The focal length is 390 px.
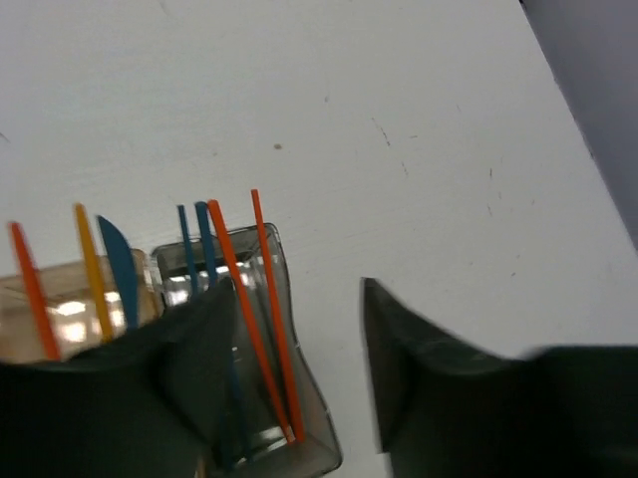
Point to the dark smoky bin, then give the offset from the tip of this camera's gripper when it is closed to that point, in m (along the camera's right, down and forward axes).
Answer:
[311,442], offset (0.005, 0.120, 0.116)

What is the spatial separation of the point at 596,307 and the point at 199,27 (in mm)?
490

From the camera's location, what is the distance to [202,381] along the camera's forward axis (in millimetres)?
99

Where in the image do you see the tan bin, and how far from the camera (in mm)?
[60, 310], 265 mm

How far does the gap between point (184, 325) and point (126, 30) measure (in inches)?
12.94

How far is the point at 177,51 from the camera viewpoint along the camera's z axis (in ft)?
1.10

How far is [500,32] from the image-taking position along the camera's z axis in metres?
0.47

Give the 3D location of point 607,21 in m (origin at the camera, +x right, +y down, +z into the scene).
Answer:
(0.368, -0.276, 0.483)

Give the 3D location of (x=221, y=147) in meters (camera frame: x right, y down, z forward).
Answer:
(-0.075, -0.080, 0.328)

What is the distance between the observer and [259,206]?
0.32 m

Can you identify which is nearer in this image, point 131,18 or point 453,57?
point 131,18

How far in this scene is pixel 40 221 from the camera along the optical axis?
0.28 metres

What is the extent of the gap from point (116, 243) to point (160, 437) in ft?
0.58

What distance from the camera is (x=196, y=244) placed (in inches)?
9.56

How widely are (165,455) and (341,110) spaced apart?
346 millimetres

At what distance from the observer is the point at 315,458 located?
0.25m

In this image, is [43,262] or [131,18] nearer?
[43,262]

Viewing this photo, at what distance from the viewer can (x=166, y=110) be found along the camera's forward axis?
321mm
